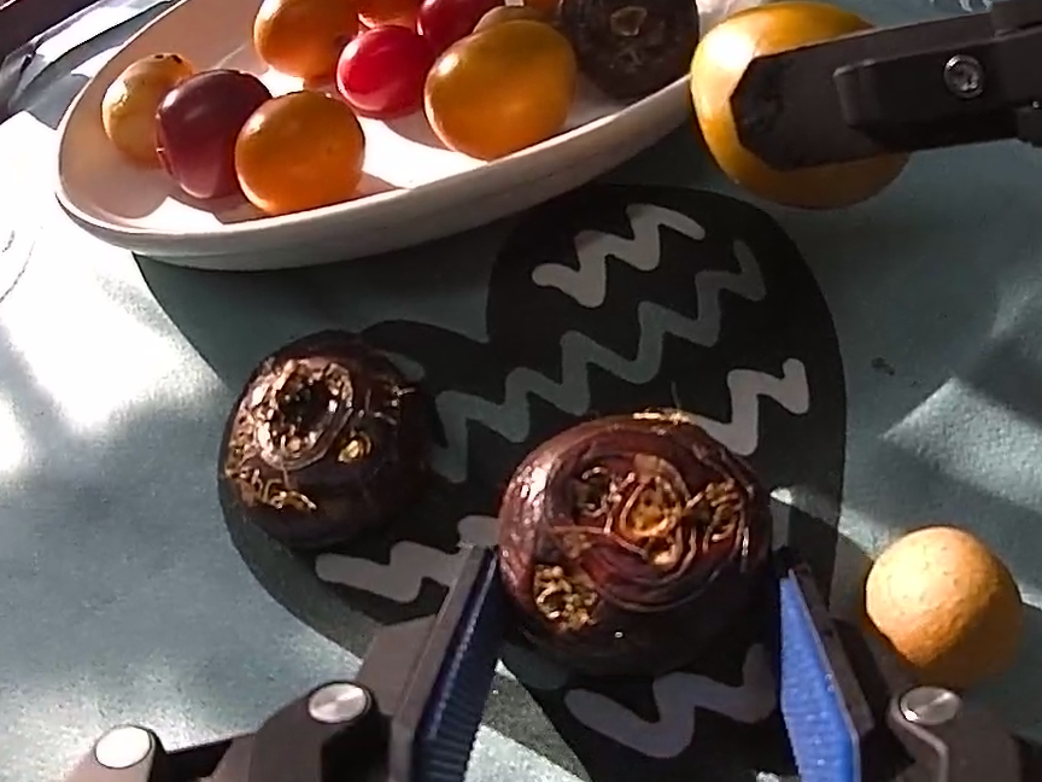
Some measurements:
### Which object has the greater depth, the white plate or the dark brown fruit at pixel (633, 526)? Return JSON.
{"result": "white plate"}

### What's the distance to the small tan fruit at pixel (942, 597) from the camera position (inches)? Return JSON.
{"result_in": 4}

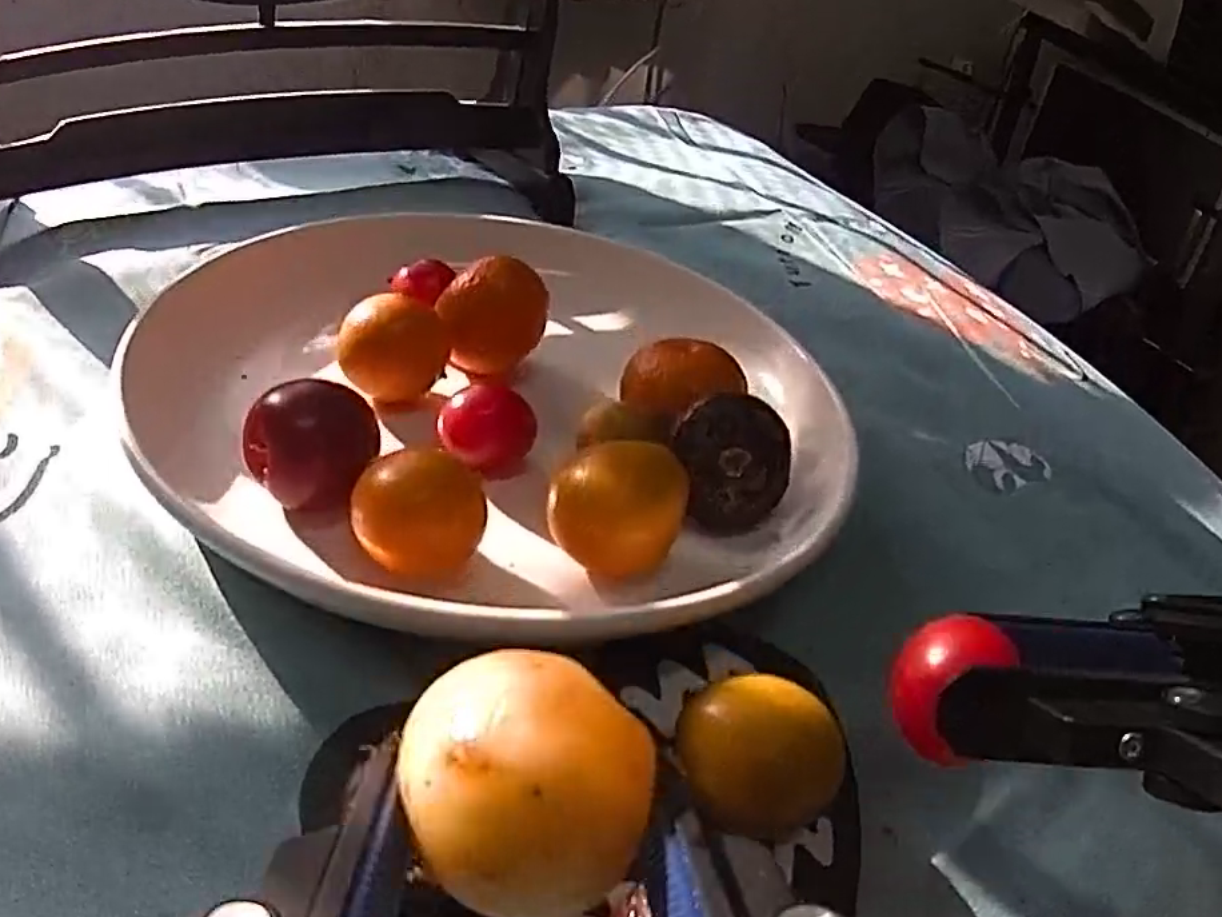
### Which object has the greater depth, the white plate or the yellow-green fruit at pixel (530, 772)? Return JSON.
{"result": "white plate"}

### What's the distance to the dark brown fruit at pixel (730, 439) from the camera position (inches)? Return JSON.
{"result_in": 10}

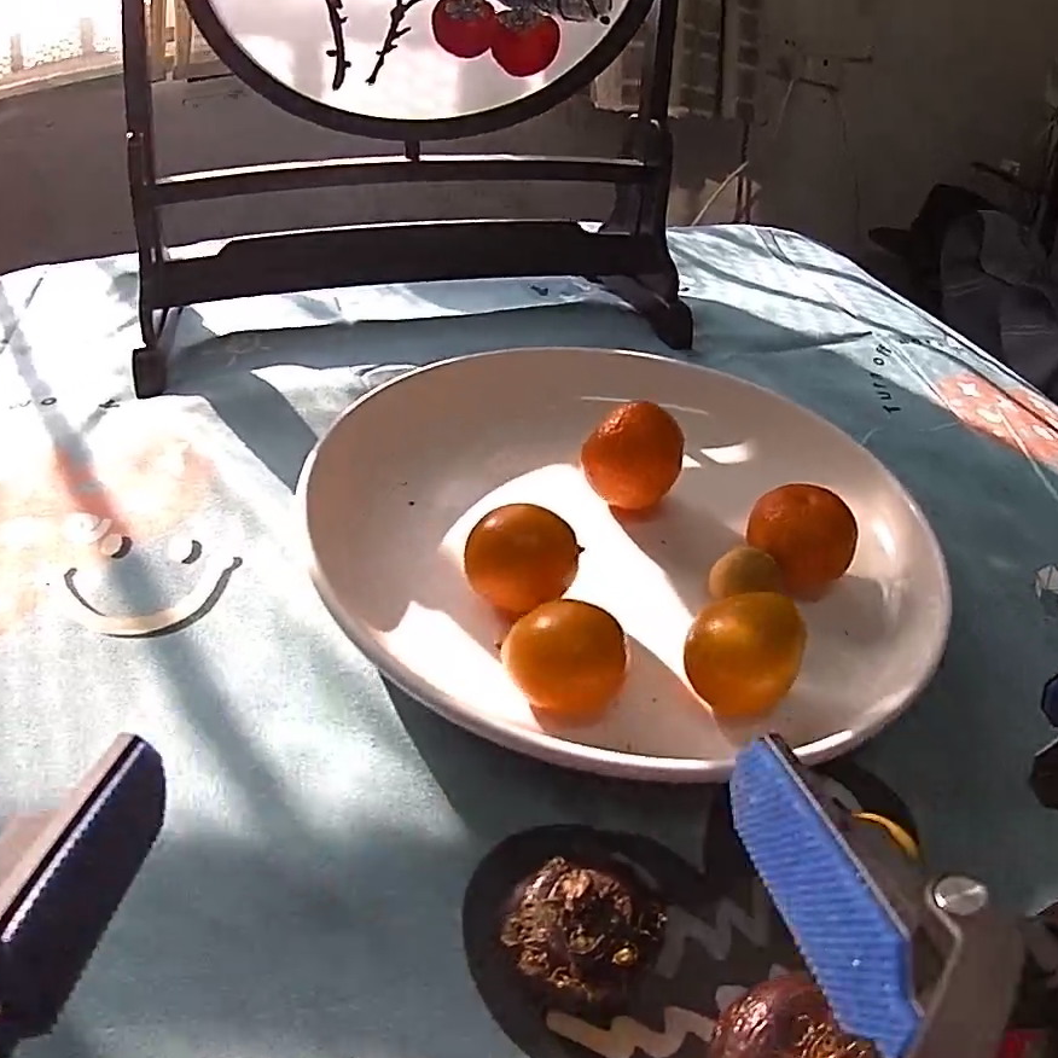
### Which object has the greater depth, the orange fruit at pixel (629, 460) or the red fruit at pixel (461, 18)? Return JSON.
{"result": "red fruit"}

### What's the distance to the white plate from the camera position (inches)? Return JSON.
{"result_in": 14}

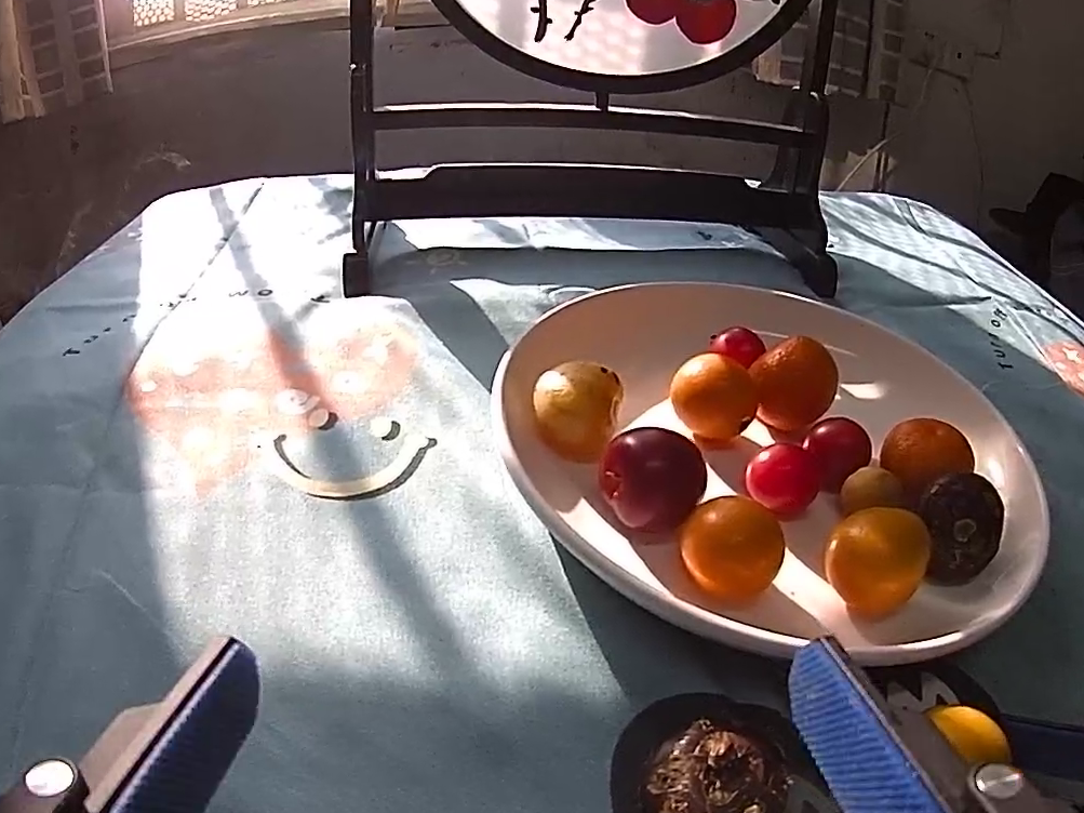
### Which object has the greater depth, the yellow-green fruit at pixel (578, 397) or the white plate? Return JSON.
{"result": "white plate"}

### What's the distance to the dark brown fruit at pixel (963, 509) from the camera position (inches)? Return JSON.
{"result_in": 9}

